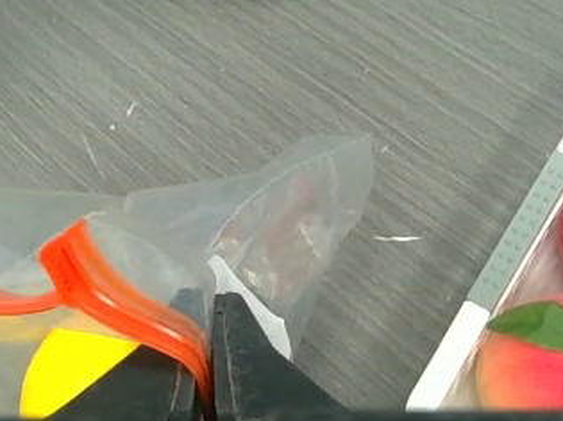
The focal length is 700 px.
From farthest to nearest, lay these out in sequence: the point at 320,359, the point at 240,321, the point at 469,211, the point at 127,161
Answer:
the point at 127,161 > the point at 469,211 > the point at 320,359 > the point at 240,321

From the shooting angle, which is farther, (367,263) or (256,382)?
(367,263)

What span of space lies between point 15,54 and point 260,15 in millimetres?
172

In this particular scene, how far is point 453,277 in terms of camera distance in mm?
379

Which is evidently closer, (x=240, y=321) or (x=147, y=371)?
(x=147, y=371)

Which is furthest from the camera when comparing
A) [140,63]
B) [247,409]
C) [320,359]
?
[140,63]

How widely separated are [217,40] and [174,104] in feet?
0.175

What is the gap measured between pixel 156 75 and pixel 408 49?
15.9 cm

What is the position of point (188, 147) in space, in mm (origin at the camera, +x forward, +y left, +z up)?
(429, 58, 39)

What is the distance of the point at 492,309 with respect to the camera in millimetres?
287

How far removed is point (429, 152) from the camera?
410mm

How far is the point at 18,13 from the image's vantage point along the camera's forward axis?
490mm

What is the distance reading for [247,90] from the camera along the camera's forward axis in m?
0.440

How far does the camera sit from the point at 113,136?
1.437 ft

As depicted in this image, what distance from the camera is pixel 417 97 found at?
42.5 cm

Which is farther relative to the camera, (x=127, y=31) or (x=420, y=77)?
(x=127, y=31)

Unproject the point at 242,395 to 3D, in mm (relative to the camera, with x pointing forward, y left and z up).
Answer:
(89, 5, -24)

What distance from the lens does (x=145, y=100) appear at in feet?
1.464

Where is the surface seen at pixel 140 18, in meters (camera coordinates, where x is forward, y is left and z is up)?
(0.474, 0.097, 0.131)

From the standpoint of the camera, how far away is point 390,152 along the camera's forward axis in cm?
41.3

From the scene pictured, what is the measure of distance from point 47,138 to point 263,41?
0.153 m

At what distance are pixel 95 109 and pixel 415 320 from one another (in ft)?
0.783
